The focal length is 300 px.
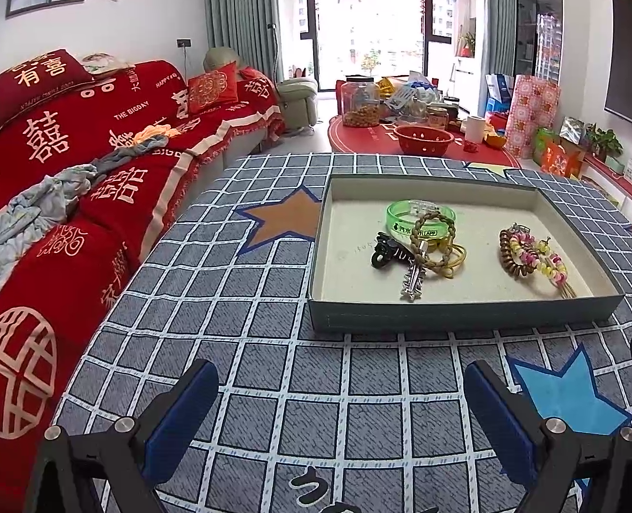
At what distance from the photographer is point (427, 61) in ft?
12.146

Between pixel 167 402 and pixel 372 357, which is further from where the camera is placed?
pixel 372 357

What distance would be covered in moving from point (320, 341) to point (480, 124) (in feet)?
3.607

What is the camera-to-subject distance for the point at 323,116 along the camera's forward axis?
10.306 feet

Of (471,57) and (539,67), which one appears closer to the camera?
(539,67)

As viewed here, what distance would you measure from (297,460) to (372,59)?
16.302 feet

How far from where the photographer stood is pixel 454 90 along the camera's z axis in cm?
371.4

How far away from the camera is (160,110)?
5.229 feet

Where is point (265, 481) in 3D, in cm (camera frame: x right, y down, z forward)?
(-3.2, 12.7, 13.3)

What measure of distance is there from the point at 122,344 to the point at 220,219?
0.203 meters

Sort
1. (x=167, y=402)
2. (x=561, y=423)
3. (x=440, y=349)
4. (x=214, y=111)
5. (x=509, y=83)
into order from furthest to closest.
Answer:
(x=509, y=83) → (x=214, y=111) → (x=440, y=349) → (x=167, y=402) → (x=561, y=423)

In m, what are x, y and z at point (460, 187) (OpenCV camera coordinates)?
(0.182, -0.091, 0.340)

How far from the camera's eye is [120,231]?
29.42 inches

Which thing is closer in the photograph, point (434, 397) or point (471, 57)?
point (434, 397)

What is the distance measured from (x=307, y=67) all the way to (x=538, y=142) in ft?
11.766

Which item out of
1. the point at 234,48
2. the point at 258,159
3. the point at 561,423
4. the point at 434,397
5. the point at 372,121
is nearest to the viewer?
the point at 561,423

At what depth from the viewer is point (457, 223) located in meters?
0.313

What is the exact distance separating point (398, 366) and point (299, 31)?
4.965 metres

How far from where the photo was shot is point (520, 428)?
0.187 ft

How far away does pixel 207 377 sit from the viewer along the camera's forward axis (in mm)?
98

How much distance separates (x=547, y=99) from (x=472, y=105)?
154.0 centimetres

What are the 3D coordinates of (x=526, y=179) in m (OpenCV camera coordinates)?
(0.374, -0.148, 0.426)

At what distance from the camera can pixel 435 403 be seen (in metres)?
0.161
